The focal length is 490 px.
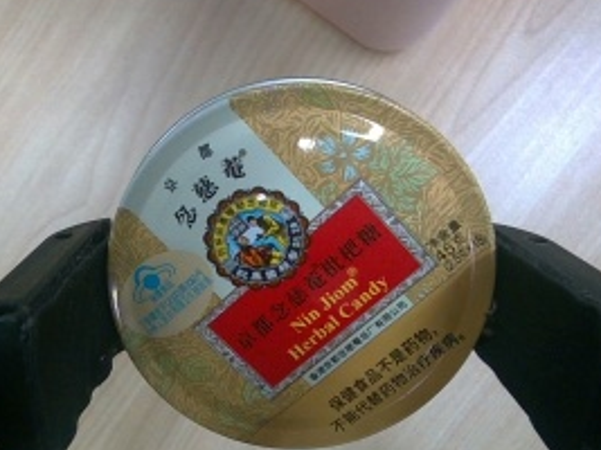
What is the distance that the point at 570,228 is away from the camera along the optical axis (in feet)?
0.73

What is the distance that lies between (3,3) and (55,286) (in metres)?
0.21

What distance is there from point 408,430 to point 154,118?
18.4 centimetres

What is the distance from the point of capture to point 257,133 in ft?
0.26

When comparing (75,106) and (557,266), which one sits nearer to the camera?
(557,266)

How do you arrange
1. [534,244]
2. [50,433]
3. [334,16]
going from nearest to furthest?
[50,433] → [534,244] → [334,16]

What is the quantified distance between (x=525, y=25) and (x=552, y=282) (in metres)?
0.18

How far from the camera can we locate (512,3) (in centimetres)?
21.7

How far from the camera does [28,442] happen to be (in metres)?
0.06

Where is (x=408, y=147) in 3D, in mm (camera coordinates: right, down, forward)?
(17, -12, 81)

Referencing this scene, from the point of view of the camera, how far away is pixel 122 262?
83 mm

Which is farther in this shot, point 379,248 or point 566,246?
point 566,246

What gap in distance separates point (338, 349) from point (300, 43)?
16.6 centimetres

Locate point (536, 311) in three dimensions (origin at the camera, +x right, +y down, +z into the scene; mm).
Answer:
(38, 14, 82)

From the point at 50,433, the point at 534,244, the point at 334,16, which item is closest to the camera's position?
the point at 50,433

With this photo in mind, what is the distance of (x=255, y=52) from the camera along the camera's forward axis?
0.22m

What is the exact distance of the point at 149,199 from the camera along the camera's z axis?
8.0 cm

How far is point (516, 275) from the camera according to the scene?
8.7cm

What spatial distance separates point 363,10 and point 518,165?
0.305ft

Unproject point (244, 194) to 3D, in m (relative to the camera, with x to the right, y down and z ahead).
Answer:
(-0.009, -0.005, 0.080)

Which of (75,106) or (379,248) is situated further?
(75,106)

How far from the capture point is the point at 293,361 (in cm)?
8.6

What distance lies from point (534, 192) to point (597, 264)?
0.04 meters
